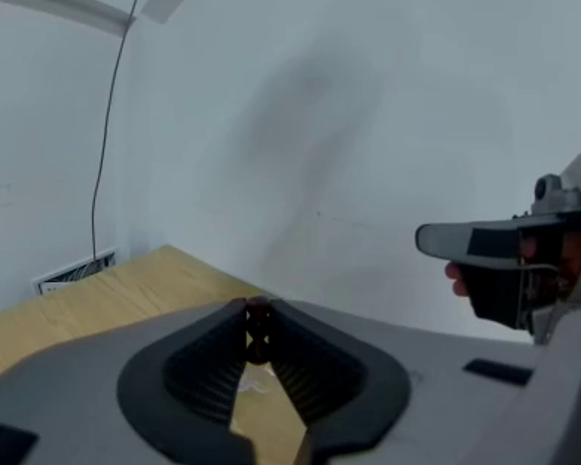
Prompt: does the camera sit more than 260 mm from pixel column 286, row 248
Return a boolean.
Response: True

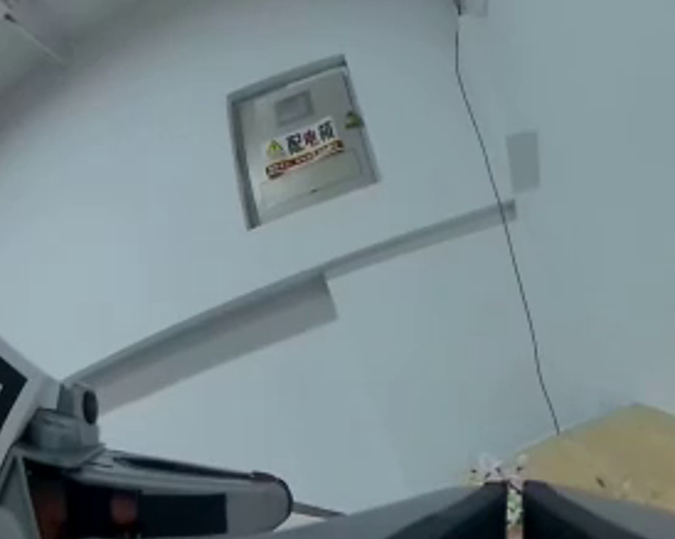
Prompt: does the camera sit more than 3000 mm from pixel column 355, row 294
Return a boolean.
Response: False

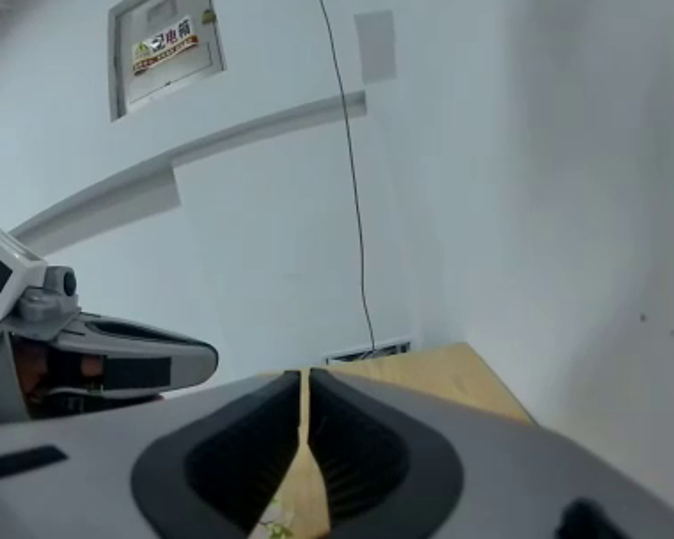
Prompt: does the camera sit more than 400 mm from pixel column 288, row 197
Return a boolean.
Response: True

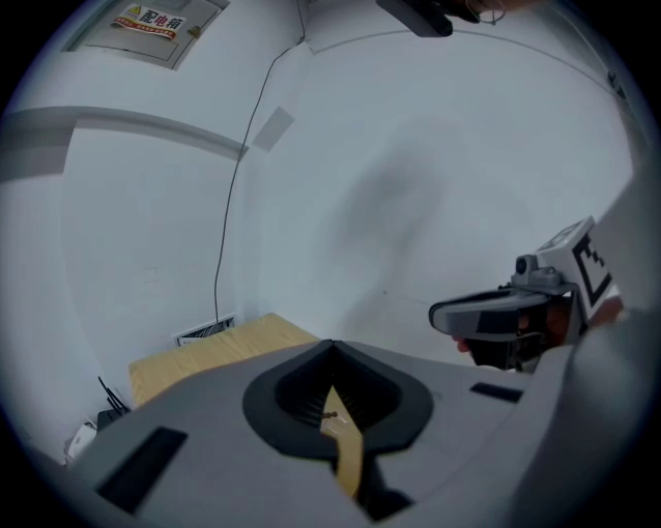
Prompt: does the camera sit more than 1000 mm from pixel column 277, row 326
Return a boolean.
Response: False

